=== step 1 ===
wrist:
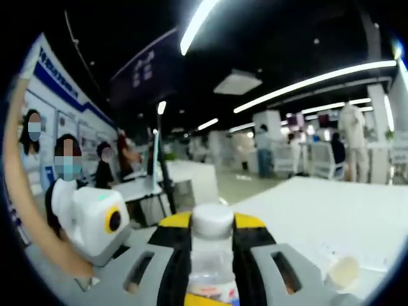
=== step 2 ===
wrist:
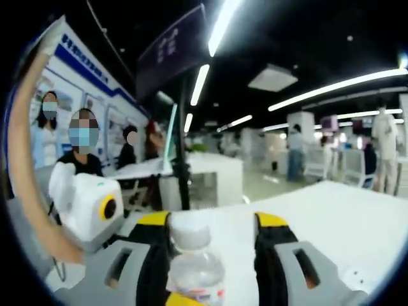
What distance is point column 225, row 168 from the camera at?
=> It's about 189.7 centimeters away.
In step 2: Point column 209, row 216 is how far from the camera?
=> 42.0 centimeters, roughly.
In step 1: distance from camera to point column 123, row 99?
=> It's about 60.9 centimeters away.
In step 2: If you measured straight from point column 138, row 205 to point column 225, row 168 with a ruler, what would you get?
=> 133.8 centimeters
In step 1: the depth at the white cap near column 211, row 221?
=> Around 9.2 centimeters.
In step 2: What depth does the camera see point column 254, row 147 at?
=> Close to 498.3 centimeters.
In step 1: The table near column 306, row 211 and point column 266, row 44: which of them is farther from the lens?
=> point column 266, row 44
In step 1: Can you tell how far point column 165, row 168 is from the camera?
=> It's 66.2 centimeters away.
